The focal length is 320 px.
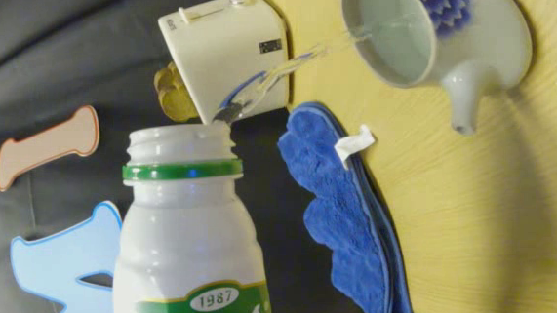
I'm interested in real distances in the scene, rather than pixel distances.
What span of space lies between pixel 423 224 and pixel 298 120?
272 millimetres

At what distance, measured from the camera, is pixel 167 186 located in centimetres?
8.8

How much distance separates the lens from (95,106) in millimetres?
655

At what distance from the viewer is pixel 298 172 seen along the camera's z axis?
504 mm

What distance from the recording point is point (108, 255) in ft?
1.622

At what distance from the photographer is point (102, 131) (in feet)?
2.054

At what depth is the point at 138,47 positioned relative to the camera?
712 millimetres

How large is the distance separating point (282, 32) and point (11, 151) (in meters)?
0.741

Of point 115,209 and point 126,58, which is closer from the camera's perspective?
point 115,209

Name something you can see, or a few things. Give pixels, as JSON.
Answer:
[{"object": "tilted water bottle", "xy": [192, 308]}]

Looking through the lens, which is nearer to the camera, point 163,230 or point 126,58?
point 163,230

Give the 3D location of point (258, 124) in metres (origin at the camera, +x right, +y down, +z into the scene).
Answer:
(-0.038, -0.075, 0.638)

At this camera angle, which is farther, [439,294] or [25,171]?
[25,171]

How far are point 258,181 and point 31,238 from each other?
0.524m

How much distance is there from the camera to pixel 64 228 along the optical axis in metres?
0.521

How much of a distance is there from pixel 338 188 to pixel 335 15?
239 millimetres

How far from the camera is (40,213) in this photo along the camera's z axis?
0.533 m

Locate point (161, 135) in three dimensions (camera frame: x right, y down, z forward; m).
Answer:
(-0.036, -0.008, 0.092)
